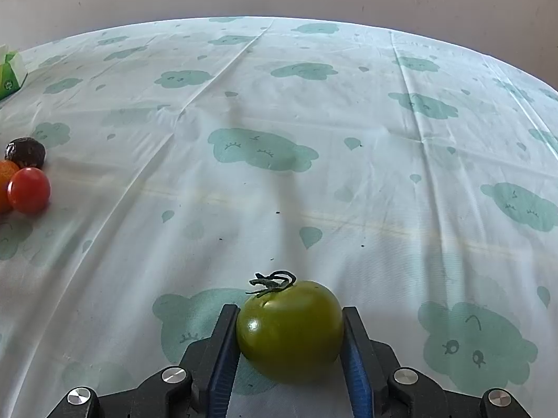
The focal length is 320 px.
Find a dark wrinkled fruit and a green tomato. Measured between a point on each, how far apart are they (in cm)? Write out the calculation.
Dark wrinkled fruit: pixel (25, 151), depth ≈ 17.4 cm
Green tomato: pixel (288, 329), depth ≈ 9.6 cm
Offset in the image plane ≈ 21.2 cm
Depth offset = 17.4 - 9.6 = 7.8 cm
Total distance = √(offset in the image plane² + depth offset²) = √(21.2² + 7.8²) = 22.6 cm
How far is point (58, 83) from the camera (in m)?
0.314
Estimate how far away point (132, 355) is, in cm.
11.6
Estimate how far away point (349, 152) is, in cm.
20.4
